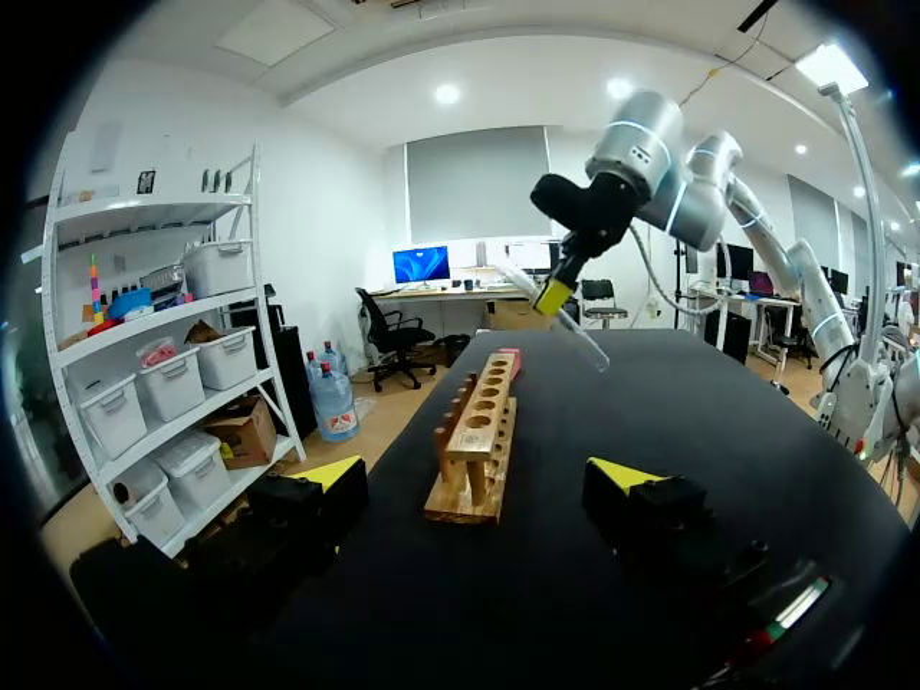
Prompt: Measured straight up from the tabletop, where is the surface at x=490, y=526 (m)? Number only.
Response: 0.000

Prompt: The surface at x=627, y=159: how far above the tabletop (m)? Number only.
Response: 0.344

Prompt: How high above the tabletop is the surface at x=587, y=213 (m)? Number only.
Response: 0.272

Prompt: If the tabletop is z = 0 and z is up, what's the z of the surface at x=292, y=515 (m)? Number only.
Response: 0.161

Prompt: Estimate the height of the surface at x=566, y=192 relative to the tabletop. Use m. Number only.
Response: 0.297

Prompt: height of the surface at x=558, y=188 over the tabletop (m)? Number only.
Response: 0.302

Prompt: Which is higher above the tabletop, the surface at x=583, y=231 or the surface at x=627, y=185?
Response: surface at x=627, y=185

